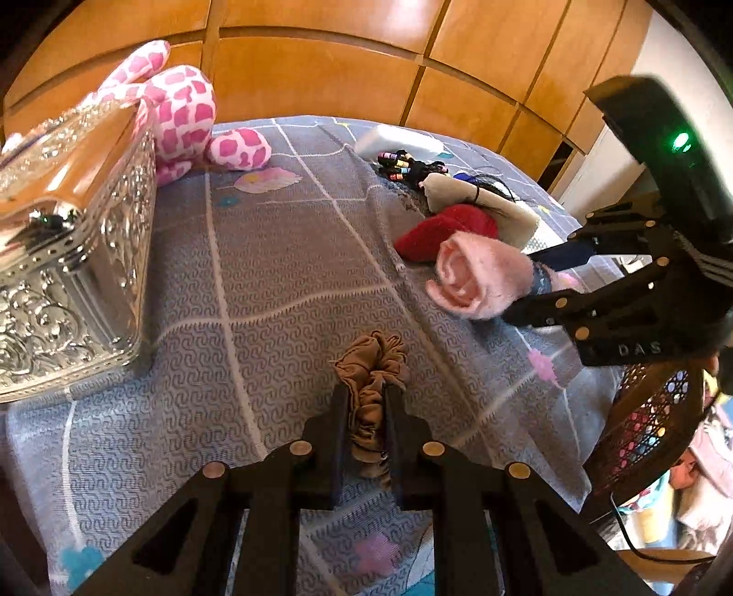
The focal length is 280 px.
<question>Tell me the distance from the viewpoint to the surface at [159, 372]. Reply in plain English.</question>
<answer>About 108 mm.</answer>
<question>Can you measure the surface at [285, 202] to the surface at [159, 372]? Reply in plain English.</question>
<answer>About 165 mm apart.</answer>
<question>Depth comparison between the surface at [285, 202] and the surface at [405, 558]: which is farther? Reply in plain English.</question>
<answer>My answer is the surface at [285, 202].</answer>
<question>whats closer to the camera the surface at [424, 137] or the surface at [158, 390]
Reply in plain English.</question>
<answer>The surface at [158, 390] is the nearer one.</answer>
<question>How far off is the surface at [532, 118] from whoever took this picture? Reply in plain English.</question>
<answer>Somewhere near 581 mm.</answer>
<question>distance from the surface at [378, 422] to the surface at [424, 137]? Reply in plain English.</question>
<answer>Around 311 mm, point to point.</answer>
<question>What's the range from the camera to the surface at [378, 422]? Reply in plain English.</question>
<answer>Close to 108 mm.</answer>
<question>How far do you reckon the surface at [158, 390] is from the surface at [405, 558]? Reply in plain English.</question>
<answer>That's roughly 134 mm.</answer>
